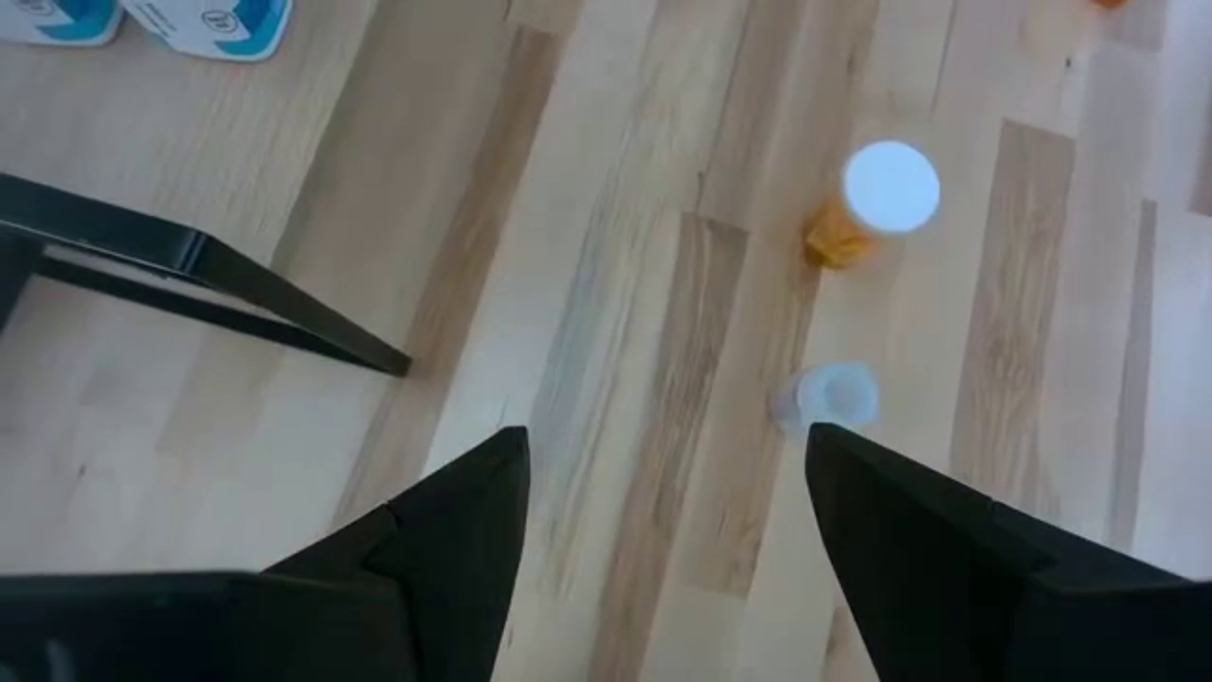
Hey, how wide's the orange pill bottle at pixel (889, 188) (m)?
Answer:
0.037 metres.
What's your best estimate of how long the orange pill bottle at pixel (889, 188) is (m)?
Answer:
0.073 metres.
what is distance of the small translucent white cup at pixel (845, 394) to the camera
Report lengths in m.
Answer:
0.270 metres.
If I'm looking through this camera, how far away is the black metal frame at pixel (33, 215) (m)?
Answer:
0.143 metres.
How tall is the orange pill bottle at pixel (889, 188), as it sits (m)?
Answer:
0.066 metres.
